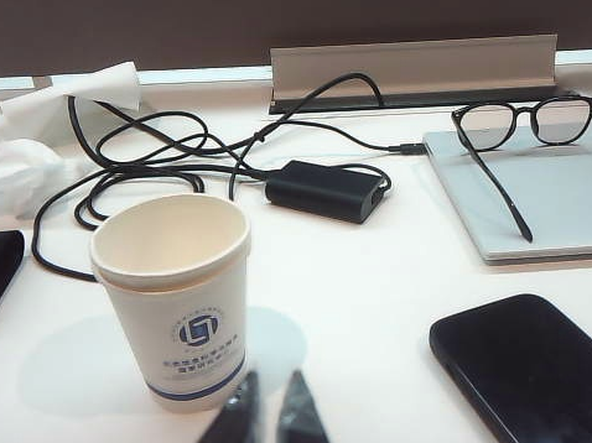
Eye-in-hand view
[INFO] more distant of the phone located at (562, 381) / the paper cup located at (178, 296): phone
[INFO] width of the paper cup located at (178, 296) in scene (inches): 2.4
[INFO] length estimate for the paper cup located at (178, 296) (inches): 4.3
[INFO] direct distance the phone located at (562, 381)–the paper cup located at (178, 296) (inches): 7.7
